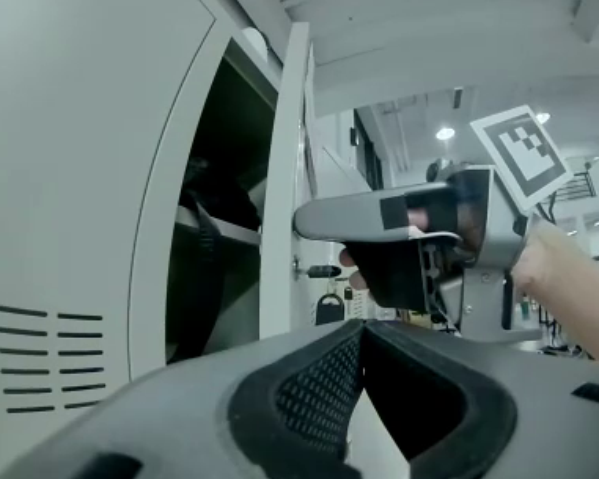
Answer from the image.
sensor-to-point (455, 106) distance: 358.7 cm
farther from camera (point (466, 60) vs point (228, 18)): Point (466, 60)
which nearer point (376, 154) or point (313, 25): Point (313, 25)
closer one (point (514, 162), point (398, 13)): Point (514, 162)
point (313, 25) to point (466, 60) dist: 91.2 cm
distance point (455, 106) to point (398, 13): 400.1 cm
